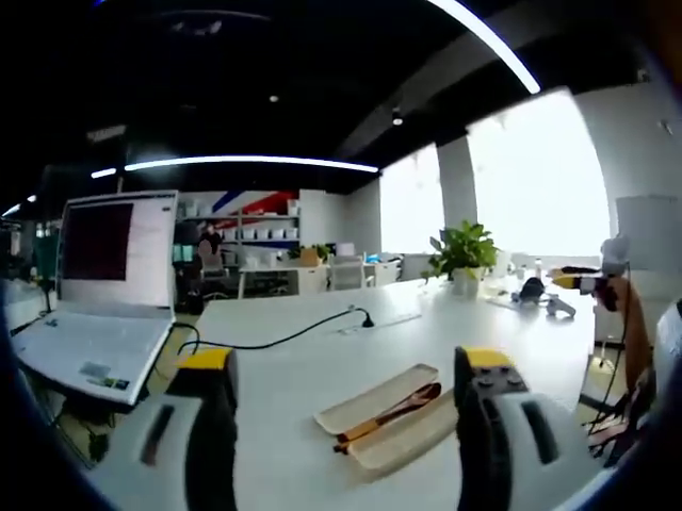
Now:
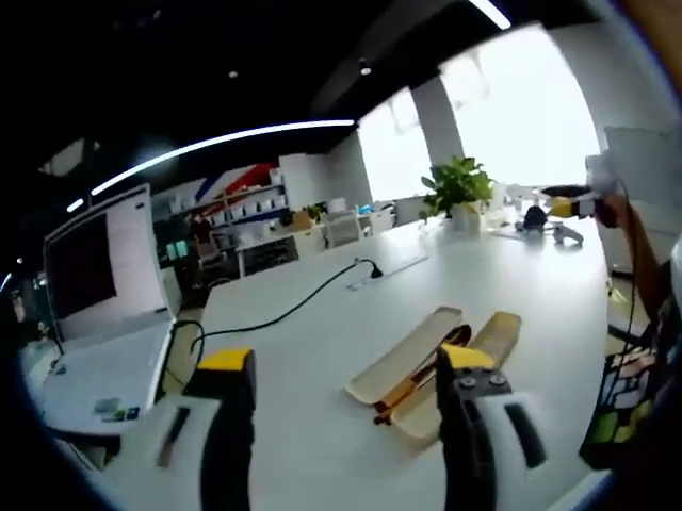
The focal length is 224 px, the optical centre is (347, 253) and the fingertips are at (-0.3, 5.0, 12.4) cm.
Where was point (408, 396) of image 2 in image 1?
[368, 434]
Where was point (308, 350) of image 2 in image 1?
[289, 379]
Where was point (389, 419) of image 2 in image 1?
[346, 450]
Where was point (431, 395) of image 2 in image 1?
[391, 436]
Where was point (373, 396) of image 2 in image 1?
[338, 428]
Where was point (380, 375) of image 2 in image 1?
[348, 413]
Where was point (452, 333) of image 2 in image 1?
[423, 388]
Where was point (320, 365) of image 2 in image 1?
[296, 394]
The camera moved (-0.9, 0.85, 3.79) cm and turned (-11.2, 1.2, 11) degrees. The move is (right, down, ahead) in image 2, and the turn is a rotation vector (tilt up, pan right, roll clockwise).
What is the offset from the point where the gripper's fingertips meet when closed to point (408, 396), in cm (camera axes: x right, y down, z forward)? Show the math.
Match in image 1: (368, 434)
Lens distortion: too large to triangulate
Depth ≈ 21.5 cm
Right of the camera ≈ 7.1 cm
Down from the camera ≈ 16.7 cm
Offset = (right, down, depth) − fingertips = (7.1, 16.7, 21.5) − (-0.3, 5.0, 12.4) = (7.4, 11.7, 9.1) cm
Is that point where the fingertips would close? no
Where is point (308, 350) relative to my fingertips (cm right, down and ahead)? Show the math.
Match in image 1: (289, 379)
Lens distortion: too large to triangulate
Depth ≈ 35.3 cm
Right of the camera ≈ -6.7 cm
Down from the camera ≈ 16.6 cm
Offset = (right, down, depth) − fingertips = (-6.7, 16.6, 35.3) − (-0.3, 5.0, 12.4) = (-6.4, 11.6, 22.9) cm
Is that point where the fingertips would close? no
